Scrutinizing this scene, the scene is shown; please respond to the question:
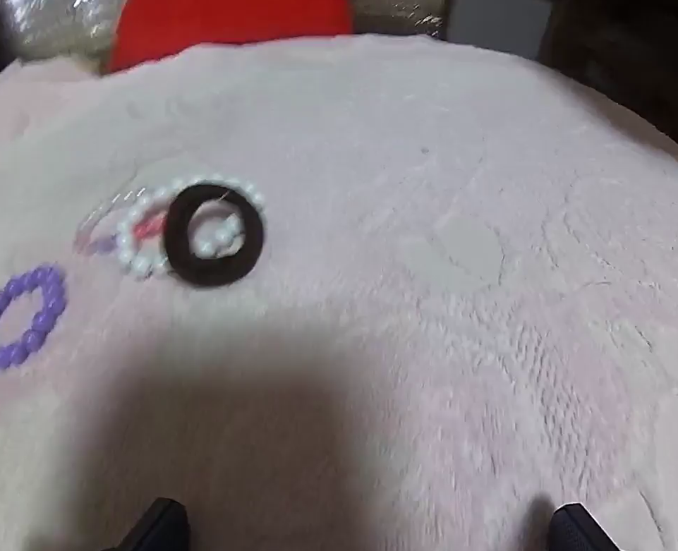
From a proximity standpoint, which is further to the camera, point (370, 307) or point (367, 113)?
point (367, 113)

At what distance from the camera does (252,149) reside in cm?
25.1

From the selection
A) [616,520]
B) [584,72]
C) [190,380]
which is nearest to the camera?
[616,520]

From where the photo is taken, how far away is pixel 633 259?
184mm

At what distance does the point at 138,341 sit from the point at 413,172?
159 millimetres

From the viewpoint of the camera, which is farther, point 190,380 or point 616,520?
point 190,380

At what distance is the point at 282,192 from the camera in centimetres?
21.7

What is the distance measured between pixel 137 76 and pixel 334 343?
18.99 inches

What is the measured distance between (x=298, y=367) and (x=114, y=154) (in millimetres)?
230

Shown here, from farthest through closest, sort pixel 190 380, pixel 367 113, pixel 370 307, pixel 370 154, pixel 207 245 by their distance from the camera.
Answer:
pixel 367 113
pixel 370 154
pixel 207 245
pixel 370 307
pixel 190 380

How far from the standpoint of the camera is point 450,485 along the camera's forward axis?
0.364 ft

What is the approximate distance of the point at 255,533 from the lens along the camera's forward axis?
10.2 cm

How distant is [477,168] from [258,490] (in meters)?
0.201

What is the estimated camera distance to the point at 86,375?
0.141 meters

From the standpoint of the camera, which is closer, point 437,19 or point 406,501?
point 406,501

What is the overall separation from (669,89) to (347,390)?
2.586 ft

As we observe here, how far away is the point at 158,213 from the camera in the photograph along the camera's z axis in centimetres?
20.8

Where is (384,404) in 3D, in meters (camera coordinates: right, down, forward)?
(0.014, 0.040, 0.131)

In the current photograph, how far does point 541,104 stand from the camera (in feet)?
1.065

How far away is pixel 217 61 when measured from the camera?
1.449 feet

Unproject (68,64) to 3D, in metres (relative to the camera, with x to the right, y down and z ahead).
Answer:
(-0.410, -0.355, 0.522)

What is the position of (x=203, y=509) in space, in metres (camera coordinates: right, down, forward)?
(-0.040, 0.065, 0.107)

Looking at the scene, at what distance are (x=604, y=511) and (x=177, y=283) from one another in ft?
0.591
